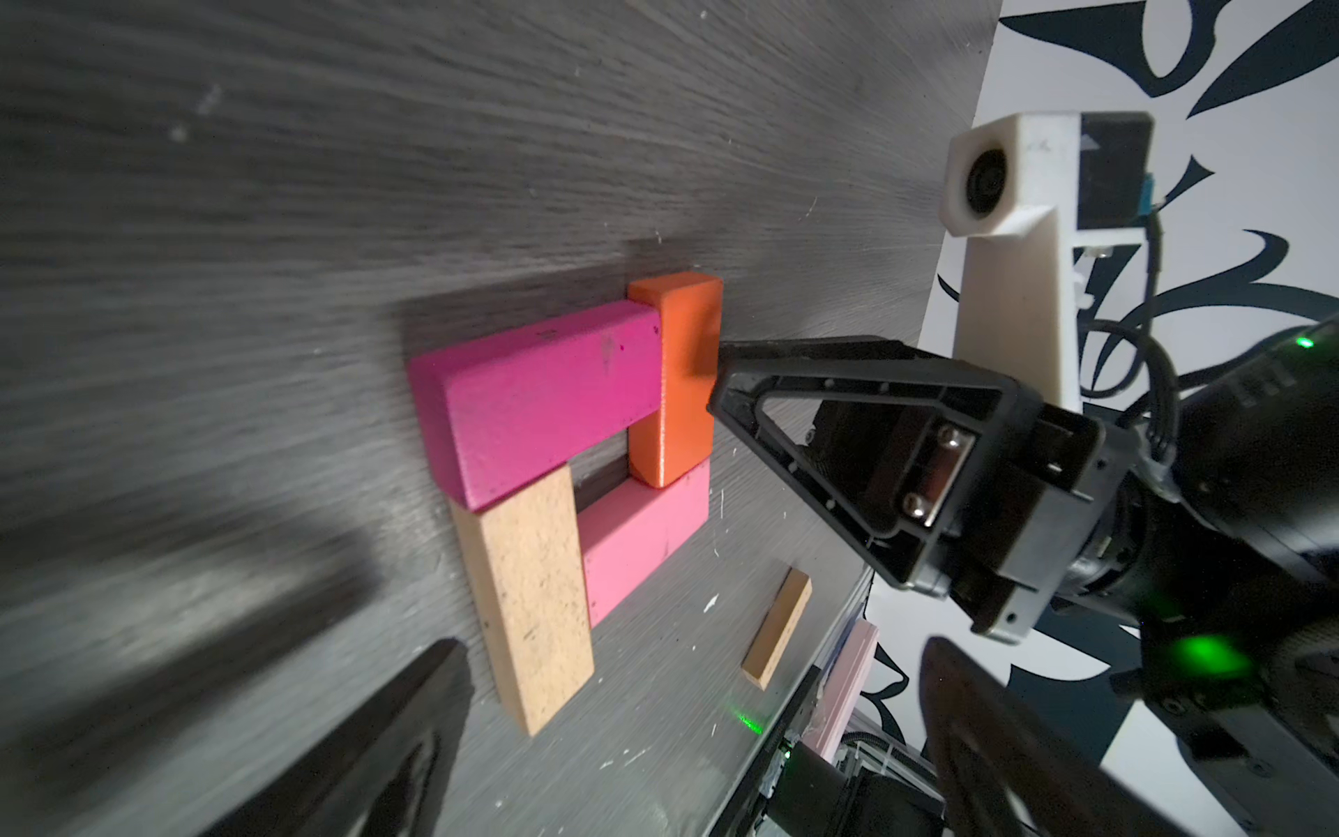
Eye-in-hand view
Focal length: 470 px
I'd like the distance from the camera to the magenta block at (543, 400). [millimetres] Close to 103 mm.
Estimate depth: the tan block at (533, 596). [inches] It's roughly 4.7 in from the lens.
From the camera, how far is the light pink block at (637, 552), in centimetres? Depth: 15.1 cm.
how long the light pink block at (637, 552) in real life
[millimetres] 57 mm, roughly.
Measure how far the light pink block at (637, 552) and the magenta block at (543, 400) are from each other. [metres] Around 0.068 m, point to point.
